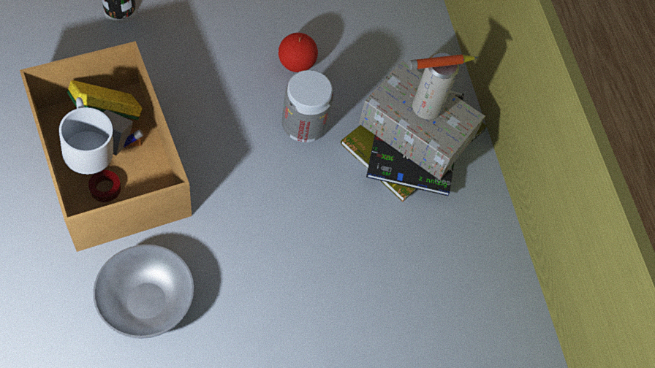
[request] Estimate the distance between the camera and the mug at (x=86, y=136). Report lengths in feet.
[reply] 4.6
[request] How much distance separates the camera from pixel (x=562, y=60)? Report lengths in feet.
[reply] 4.2
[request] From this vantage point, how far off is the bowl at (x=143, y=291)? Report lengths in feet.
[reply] 4.5
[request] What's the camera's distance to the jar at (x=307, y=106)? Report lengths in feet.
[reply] 4.7
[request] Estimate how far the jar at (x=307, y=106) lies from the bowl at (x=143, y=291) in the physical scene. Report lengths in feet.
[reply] 1.4
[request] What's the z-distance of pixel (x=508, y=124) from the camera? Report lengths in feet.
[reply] 4.9
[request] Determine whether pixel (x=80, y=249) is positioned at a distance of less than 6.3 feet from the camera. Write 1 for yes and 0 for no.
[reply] 1
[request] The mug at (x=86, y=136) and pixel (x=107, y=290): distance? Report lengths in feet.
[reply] 0.9
